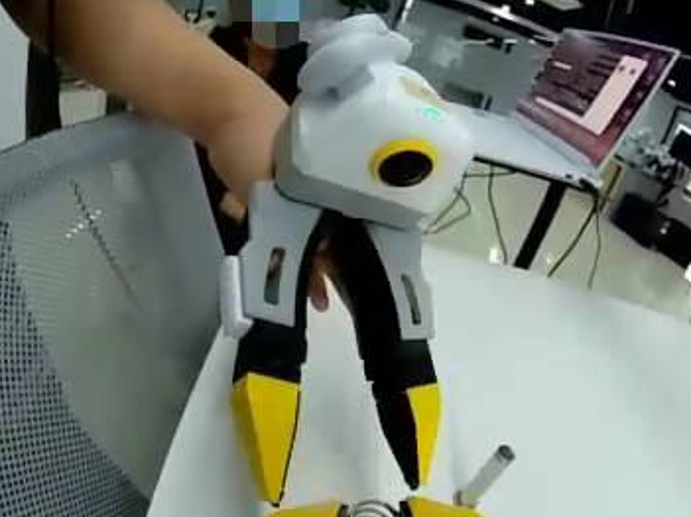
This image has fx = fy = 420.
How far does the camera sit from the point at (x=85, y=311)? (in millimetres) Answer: Roughly 217 millimetres
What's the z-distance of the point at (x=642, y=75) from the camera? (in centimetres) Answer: Roughly 44.8 centimetres
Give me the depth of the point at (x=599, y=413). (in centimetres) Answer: Roughly 32.5 centimetres
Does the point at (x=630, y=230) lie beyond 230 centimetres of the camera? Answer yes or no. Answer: Yes
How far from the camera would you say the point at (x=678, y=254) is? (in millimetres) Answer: Roughly 3779 millimetres
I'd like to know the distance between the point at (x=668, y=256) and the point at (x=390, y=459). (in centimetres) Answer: Roughly 518.8 centimetres
